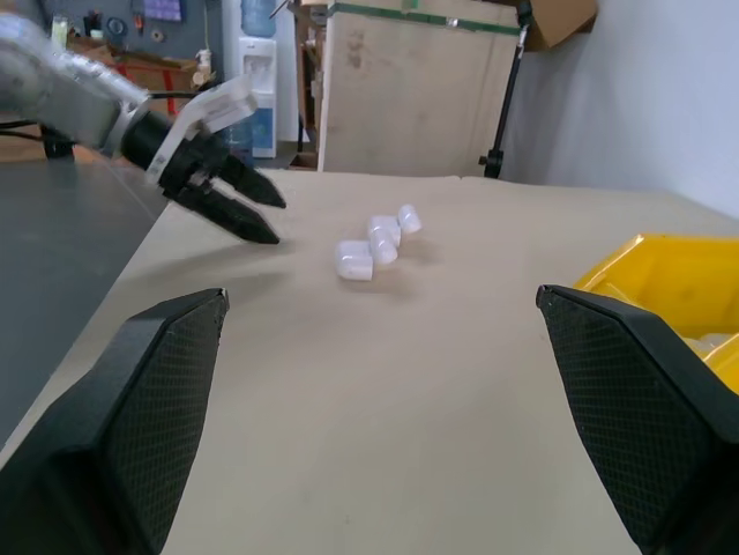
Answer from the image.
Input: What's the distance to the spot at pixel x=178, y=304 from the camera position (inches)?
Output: 3
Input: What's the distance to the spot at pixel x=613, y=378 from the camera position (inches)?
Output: 3
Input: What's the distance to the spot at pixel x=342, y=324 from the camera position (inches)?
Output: 13
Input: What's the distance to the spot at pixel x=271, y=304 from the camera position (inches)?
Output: 13
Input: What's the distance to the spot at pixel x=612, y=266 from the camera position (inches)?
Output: 13
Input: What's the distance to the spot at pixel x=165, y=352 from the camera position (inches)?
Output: 3
